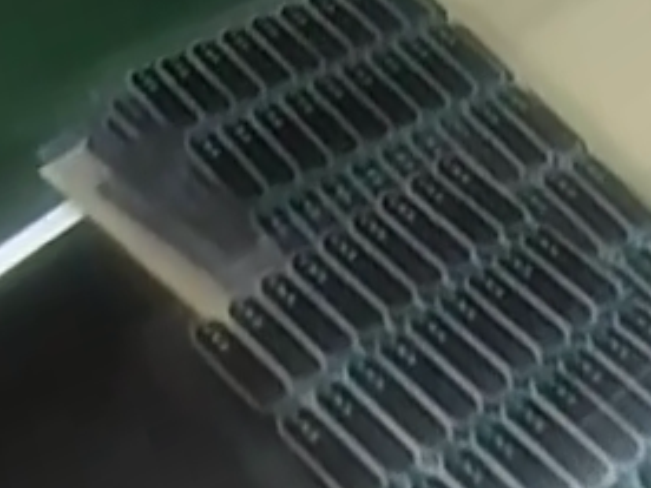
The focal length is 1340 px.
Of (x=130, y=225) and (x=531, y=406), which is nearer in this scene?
(x=531, y=406)

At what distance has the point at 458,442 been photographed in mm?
395

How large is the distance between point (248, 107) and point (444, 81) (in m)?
0.073

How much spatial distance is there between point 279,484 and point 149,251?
9.9 centimetres

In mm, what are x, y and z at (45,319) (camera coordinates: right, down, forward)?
(-88, 24, 427)

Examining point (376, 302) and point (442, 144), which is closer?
point (376, 302)

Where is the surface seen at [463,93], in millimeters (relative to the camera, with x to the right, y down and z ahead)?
(51, -56, 488)

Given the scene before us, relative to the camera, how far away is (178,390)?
406 millimetres

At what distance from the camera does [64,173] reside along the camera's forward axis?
470mm

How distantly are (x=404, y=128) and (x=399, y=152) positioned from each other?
1.2 centimetres

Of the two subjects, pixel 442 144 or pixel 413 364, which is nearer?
pixel 413 364

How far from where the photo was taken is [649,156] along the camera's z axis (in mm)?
626

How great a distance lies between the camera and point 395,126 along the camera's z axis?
0.477 meters

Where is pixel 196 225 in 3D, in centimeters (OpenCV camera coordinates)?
(-4.3, -0.6, 45.0)

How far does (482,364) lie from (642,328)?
55 mm

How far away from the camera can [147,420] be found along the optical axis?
401 millimetres

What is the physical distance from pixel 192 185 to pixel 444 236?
8.8 cm

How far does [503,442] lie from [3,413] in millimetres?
148

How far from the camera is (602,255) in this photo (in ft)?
1.454

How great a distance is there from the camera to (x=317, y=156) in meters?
0.466

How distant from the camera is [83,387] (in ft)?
1.341
